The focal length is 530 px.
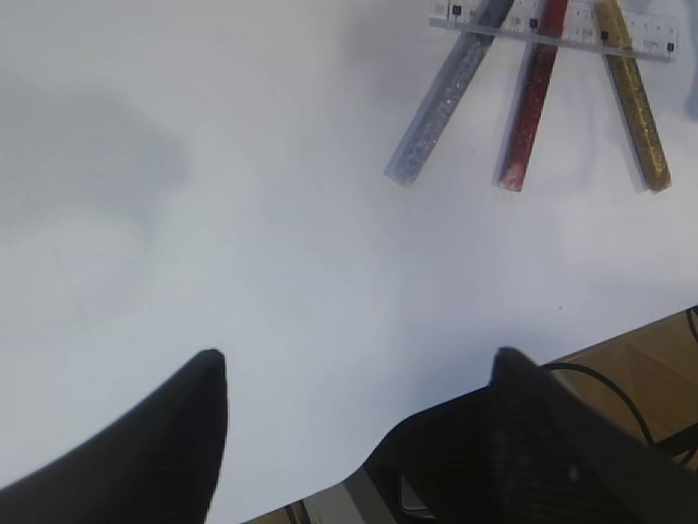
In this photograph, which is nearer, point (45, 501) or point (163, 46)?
point (45, 501)

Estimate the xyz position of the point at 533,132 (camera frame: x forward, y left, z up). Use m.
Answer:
(0.334, -0.114, 0.069)

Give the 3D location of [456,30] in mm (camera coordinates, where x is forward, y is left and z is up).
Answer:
(325, -64, 129)

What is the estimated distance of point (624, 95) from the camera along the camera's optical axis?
35.3 centimetres

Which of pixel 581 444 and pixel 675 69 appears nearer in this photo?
pixel 581 444

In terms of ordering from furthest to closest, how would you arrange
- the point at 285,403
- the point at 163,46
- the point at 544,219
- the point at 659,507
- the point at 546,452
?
the point at 544,219
the point at 285,403
the point at 163,46
the point at 546,452
the point at 659,507

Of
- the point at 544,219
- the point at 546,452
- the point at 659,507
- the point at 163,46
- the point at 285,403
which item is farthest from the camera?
the point at 544,219

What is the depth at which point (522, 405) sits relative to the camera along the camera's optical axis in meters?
0.099

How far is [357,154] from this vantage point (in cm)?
31.8

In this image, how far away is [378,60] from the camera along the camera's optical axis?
0.315 metres

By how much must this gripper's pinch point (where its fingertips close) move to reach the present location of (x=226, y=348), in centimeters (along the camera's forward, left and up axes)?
(18.9, 7.3, -2.8)

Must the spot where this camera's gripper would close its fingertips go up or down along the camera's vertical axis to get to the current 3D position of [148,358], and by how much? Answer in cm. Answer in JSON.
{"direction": "down", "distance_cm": 3.1}

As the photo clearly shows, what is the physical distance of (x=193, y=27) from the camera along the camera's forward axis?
0.946ft

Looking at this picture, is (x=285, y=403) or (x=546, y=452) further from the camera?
(x=285, y=403)

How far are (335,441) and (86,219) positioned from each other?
0.192 m

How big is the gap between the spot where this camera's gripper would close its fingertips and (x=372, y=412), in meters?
0.226

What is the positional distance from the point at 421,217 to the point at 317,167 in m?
0.072

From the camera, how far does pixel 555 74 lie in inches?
13.56

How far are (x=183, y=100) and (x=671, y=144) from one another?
12.60 inches

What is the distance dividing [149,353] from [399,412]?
6.09 inches

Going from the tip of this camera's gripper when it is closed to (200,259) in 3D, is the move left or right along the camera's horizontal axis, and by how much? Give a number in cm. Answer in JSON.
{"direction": "left", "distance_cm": 8.6}

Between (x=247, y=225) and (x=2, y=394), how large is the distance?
0.502 ft

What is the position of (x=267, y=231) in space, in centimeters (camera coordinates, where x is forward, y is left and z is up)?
(30.9, 4.7, 0.7)

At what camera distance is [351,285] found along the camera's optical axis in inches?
12.77

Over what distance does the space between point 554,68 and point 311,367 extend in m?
0.242

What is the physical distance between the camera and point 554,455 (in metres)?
0.087

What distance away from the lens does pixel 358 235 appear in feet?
1.058
